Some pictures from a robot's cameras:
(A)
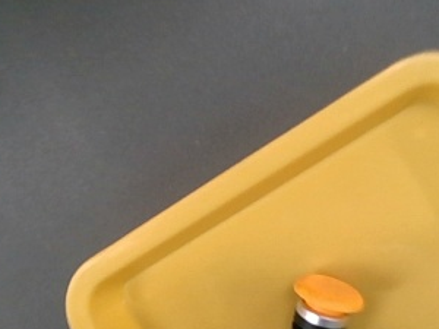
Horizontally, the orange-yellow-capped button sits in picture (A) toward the right.
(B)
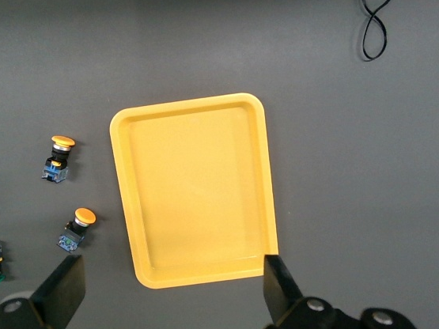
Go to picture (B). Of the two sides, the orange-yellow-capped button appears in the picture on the left.
